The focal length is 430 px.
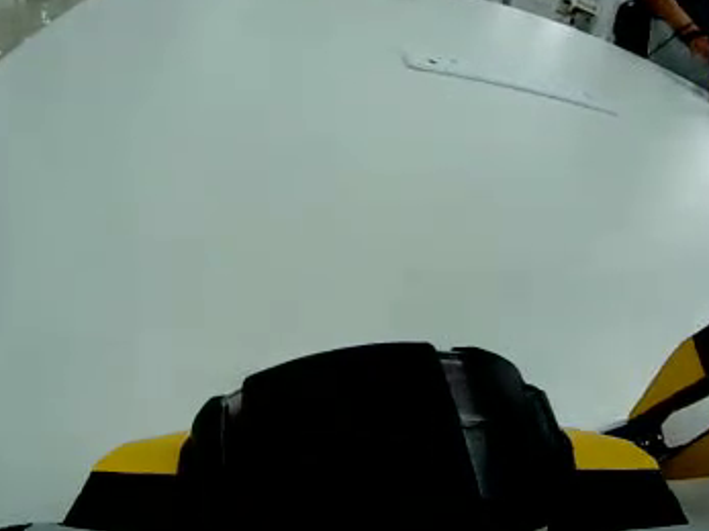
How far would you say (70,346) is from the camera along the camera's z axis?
0.152m

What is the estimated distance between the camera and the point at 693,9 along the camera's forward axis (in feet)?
2.982

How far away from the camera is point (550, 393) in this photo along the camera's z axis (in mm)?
177

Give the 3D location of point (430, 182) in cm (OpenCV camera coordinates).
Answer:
(4.9, -5.4, 27.3)

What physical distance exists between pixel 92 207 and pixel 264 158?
110 millimetres

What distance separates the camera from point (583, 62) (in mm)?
660

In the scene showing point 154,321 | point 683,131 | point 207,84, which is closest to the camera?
point 154,321

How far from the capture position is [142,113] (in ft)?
0.912

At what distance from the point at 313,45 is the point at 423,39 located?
0.172 meters

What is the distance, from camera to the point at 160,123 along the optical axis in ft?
0.888

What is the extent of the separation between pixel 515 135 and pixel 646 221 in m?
0.139

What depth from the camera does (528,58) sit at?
22.30 inches

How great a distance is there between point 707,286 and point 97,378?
39.6 centimetres

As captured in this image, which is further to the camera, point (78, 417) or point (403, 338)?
point (403, 338)

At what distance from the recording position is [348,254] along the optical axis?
0.713ft

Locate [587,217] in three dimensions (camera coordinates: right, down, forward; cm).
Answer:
(17.1, -3.4, 28.3)

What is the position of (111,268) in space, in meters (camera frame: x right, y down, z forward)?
(-0.116, 0.003, 0.183)

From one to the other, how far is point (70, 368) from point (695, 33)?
5.218 ft

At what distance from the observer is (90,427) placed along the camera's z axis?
0.132 meters

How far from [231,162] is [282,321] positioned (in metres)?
0.120

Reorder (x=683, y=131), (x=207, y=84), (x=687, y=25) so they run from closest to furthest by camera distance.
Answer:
1. (x=207, y=84)
2. (x=683, y=131)
3. (x=687, y=25)
